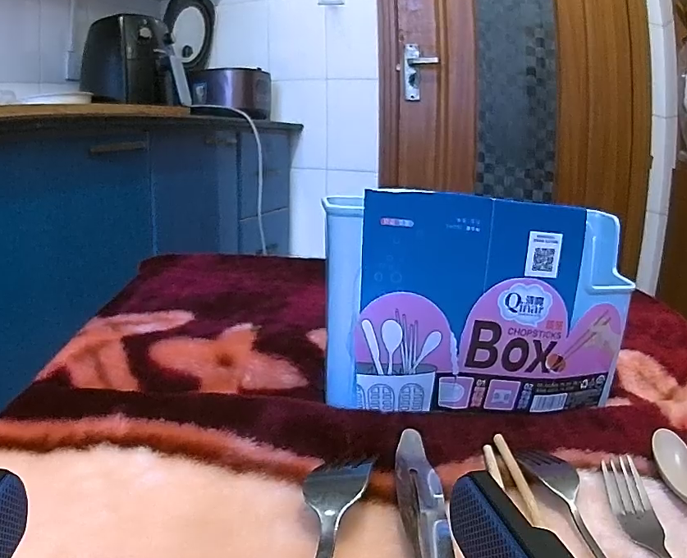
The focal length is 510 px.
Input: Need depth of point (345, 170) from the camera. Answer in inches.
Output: 63.4 in
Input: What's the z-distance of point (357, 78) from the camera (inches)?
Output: 59.9 in
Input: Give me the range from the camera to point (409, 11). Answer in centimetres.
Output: 140.3 cm
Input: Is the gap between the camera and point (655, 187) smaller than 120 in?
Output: yes
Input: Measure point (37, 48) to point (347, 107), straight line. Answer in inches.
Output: 37.2 in
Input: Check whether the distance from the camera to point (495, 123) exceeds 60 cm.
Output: yes
